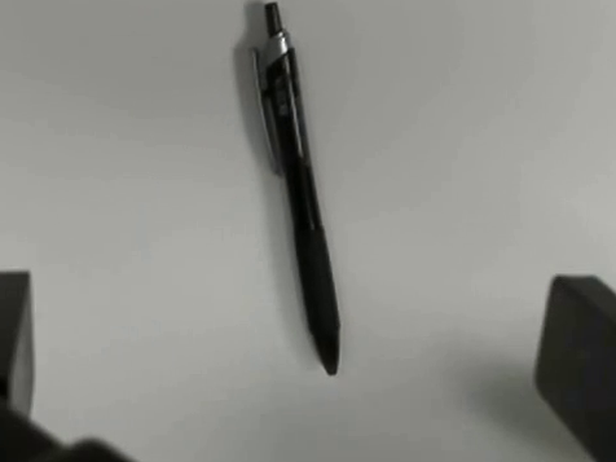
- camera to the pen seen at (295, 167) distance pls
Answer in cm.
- 34.2 cm
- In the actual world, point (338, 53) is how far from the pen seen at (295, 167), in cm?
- 4.2 cm
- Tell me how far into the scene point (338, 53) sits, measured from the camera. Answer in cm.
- 33.7 cm
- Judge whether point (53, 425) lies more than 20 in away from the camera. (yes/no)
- No
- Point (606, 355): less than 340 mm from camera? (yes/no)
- Yes
